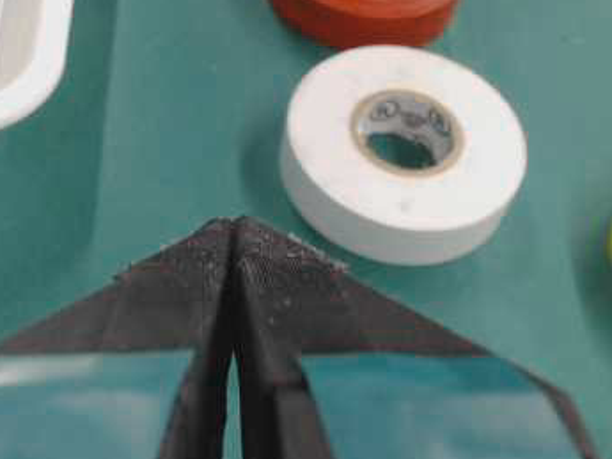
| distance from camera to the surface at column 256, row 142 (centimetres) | 35.6 |
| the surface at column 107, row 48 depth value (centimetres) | 37.0 |
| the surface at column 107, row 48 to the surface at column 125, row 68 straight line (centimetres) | 1.1 |
